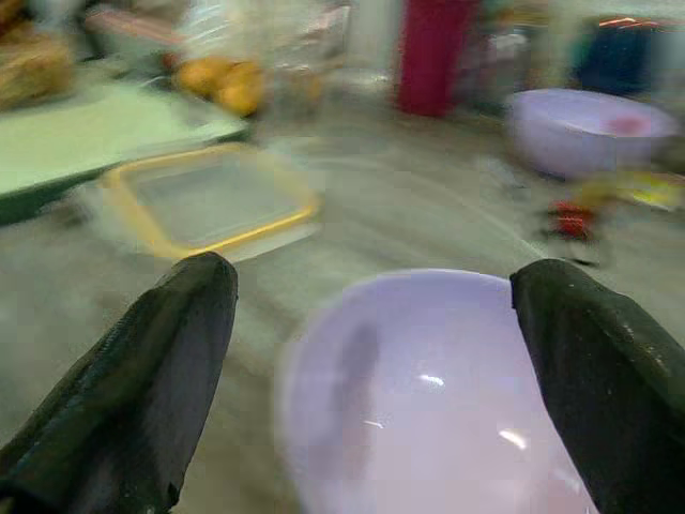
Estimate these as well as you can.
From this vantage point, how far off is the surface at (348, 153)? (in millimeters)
About 458 mm.

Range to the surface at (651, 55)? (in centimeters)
Roughly 44.8 cm.

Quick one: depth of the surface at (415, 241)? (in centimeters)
About 32.9 cm.

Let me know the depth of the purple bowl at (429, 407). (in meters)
Roughly 0.197 m from the viewpoint.

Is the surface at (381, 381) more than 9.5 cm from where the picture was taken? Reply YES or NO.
YES

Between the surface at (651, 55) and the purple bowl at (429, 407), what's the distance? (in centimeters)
Just about 46.7 cm.

